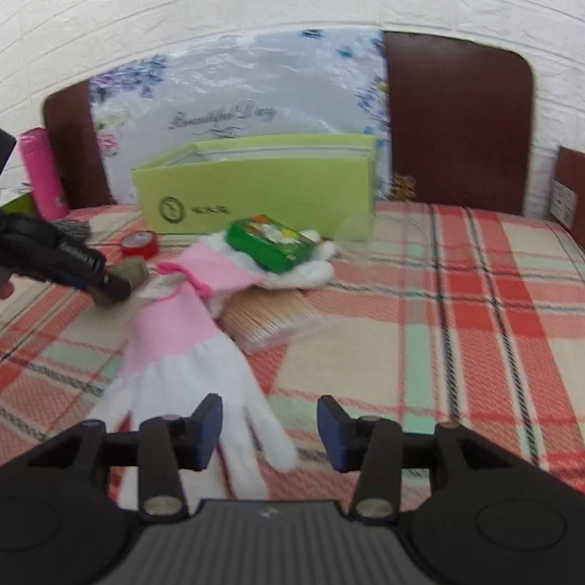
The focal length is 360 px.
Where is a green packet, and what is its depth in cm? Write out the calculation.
Location: (276, 246)
Edge pixels: (231, 223), (303, 261)
Size in pixels = √((303 − 231)² + (261 − 223)²) = 81 px
Physical size ≈ 7.0 cm
Distance = focal length × physical size ÷ size in pixels = 360 × 7.0 ÷ 81 = 31.1 cm
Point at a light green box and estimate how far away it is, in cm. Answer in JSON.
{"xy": [303, 180], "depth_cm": 34.1}
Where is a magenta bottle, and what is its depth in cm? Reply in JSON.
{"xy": [33, 143], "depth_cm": 52.1}
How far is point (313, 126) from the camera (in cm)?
44.8
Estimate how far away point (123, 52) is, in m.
0.46
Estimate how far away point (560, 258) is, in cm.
30.0
